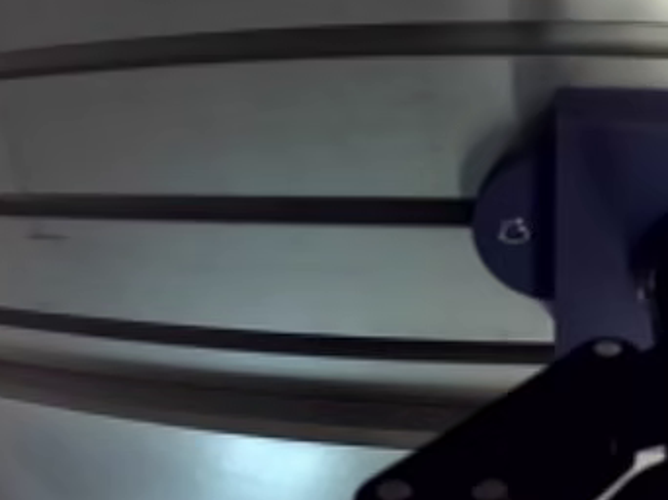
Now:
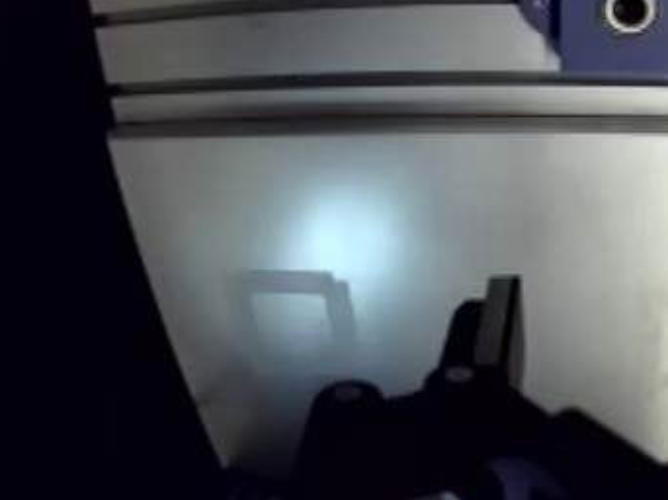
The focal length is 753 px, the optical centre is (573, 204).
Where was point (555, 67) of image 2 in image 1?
[548, 337]
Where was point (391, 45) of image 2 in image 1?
[249, 290]
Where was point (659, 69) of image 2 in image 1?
out of view
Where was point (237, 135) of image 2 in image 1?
[42, 400]
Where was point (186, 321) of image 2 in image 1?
out of view
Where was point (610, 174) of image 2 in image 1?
hidden
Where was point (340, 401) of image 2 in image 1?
on the gripper
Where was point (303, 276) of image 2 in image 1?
out of view
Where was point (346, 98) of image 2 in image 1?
[192, 362]
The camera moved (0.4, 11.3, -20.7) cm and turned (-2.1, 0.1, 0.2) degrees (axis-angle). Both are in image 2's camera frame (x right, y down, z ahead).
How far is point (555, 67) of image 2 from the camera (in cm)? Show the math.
In image 1: (548, 337)
Lens distortion: small
Without the rotation = (548, 337) rotated by (2.1, -0.1, -0.2) degrees = (547, 309)
Shift in y = 309 - 67 = 242 px
Pixels from centre = 309 - 204 = 105 px
Depth = (focal length * move down - pixels from centre * move ahead) / shift = (753 * 11.3 - 105 * (-20.7)) / 242 = (8508.9 - (-2173.5)) / 242 = 10682.4 / 242 = 44.1 cm
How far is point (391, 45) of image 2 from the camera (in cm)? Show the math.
In image 1: (249, 290)
Lens distortion: too large to triangulate
Depth by eye: about 42.9 cm
